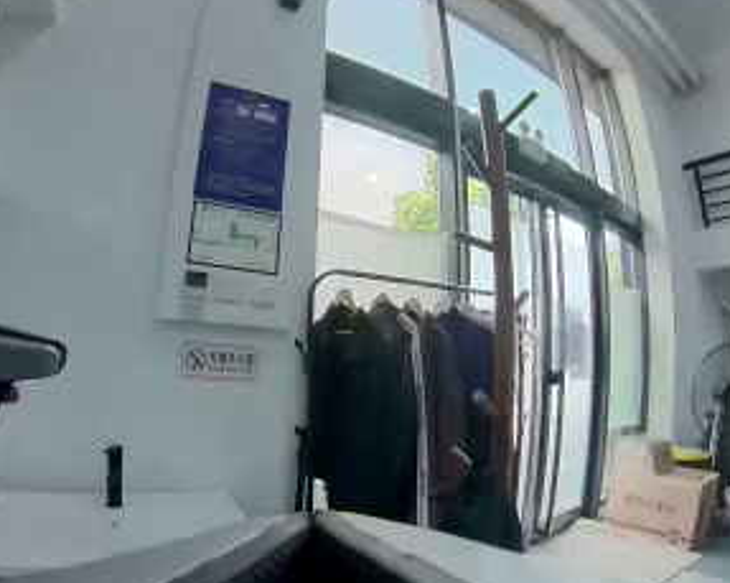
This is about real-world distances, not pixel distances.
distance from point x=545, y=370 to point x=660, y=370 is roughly 1.79 m
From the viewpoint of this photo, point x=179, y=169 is 1.13 m away.
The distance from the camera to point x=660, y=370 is 3.16 m.
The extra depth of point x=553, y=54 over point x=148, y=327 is 2.41 m.
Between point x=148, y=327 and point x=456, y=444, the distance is 1.04 m.
